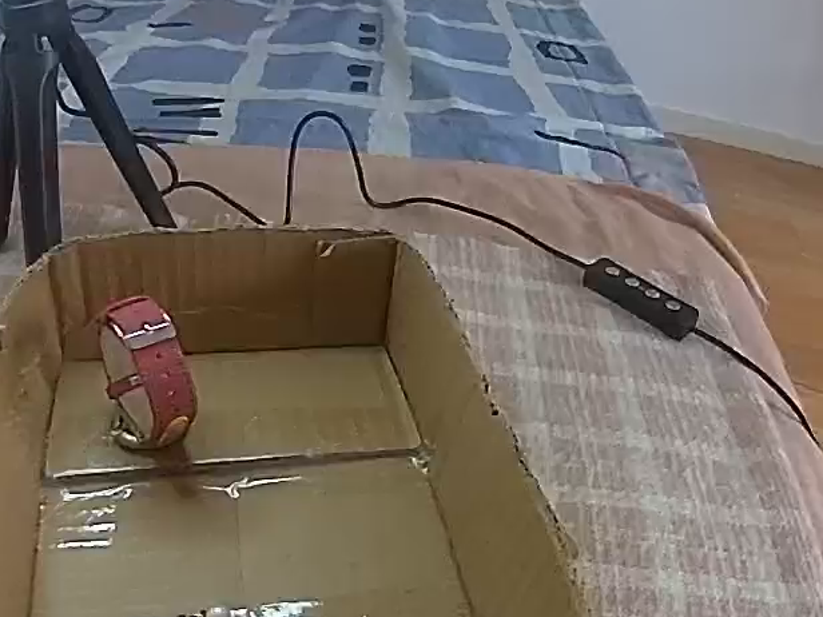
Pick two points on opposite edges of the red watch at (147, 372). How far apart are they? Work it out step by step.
Actual span: about 5.8 cm
Endpoints: (137, 295), (158, 448)
Apparent span = sqrt((158 - 137)^2 + (448 - 295)^2) = 154 px
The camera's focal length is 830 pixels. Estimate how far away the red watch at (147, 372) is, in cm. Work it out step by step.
Distance = focal length * actual span / apparent span = 830 * 5.8 / 154 = 31.3 cm
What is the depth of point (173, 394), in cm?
29.2
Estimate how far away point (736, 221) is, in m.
1.302
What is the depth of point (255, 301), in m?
0.372
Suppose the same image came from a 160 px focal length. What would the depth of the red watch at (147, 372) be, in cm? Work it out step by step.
Distance = focal length * actual span / apparent span = 160 * 5.8 / 154 = 6.0 cm
